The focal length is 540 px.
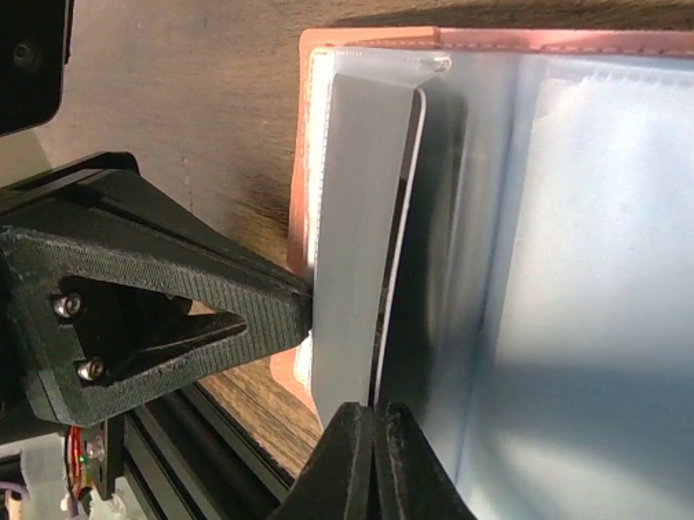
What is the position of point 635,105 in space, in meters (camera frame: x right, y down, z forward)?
(0.043, -0.023, 0.077)

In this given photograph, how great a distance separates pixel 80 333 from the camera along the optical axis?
15.0 cm

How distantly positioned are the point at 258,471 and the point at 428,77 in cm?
16.0

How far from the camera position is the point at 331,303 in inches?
5.20

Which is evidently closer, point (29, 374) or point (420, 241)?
point (420, 241)

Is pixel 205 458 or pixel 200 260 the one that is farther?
pixel 205 458

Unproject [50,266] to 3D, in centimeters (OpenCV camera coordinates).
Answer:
(-7.6, 0.2, 13.9)

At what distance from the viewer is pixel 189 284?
0.141 m

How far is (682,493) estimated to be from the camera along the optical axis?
0.077 meters

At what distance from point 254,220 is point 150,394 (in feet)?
0.212

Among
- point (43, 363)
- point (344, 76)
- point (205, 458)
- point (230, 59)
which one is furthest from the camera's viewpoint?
point (205, 458)

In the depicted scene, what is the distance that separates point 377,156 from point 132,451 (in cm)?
27.1

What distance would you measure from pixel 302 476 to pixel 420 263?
0.050m

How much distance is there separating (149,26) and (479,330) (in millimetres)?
235

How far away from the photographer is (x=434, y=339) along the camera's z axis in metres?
0.106

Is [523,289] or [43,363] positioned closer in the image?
[523,289]

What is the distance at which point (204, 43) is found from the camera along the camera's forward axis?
0.210m

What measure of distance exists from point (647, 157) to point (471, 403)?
0.056 meters

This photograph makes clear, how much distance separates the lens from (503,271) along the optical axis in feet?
0.315

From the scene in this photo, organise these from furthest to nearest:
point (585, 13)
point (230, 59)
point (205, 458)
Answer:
point (205, 458) > point (230, 59) > point (585, 13)

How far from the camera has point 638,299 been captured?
0.078m

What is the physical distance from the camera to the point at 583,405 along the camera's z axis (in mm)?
87

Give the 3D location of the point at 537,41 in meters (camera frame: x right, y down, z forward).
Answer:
(0.035, -0.040, 0.095)
